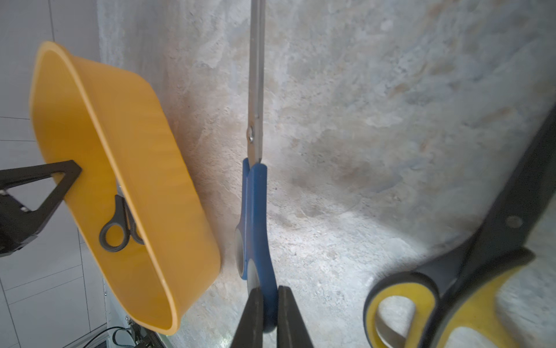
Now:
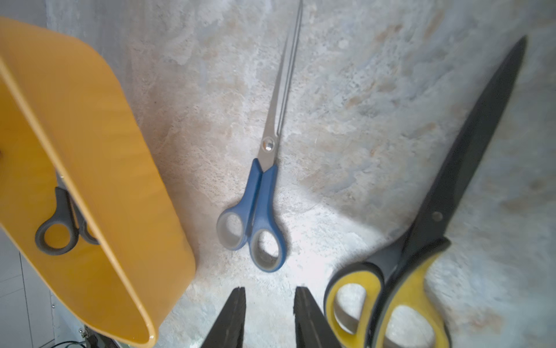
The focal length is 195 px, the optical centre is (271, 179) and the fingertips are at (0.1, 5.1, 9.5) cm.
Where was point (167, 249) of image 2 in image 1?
[198, 248]
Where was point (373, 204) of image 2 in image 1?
[424, 206]
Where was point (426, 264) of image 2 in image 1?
[499, 279]
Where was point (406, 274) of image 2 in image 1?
[469, 290]
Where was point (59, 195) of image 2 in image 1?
[117, 201]
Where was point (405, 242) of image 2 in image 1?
[468, 251]
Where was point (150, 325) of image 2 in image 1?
[174, 314]
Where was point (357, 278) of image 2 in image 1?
[404, 290]
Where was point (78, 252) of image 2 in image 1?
[129, 251]
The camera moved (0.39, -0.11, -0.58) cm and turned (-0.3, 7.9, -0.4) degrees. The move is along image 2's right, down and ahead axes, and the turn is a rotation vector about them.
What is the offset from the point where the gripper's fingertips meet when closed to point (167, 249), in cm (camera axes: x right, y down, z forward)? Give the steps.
In image 1: (198, 248)
Lens distortion: small
With the camera's turn undone = (198, 248) rotated by (0.3, -7.9, 0.4) degrees = (165, 251)
Shift in x = 165 − 167 = -2 px, too small to triangulate
Depth ≈ 16.7 cm
Right of the camera ≈ -8.9 cm
Down from the camera ≈ 5.5 cm
Offset = (right, down, depth) − fingertips = (-8.9, 5.5, 16.7) − (0.1, 5.1, 9.5) = (-9.0, 0.4, 7.2) cm
Would the fingertips close on that exact spot? no
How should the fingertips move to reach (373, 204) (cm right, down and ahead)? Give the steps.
In image 1: (424, 206)
Lens distortion: small, but non-square pixels can throw off triangulation
Depth ≈ 11.9 cm
Right of the camera = (x − centre x) × depth ÷ focal length = (373 − 271) × 11.9 ÷ 195 = 6.2 cm
Down from the camera = (y − centre y) × depth ÷ focal length = (204 − 179) × 11.9 ÷ 195 = 1.5 cm
Offset = (right, down, depth) − fingertips = (6.2, 1.5, 11.9) − (0.1, 5.1, 9.5) = (6.1, -3.6, 2.4) cm
Would the fingertips close on that exact spot? no
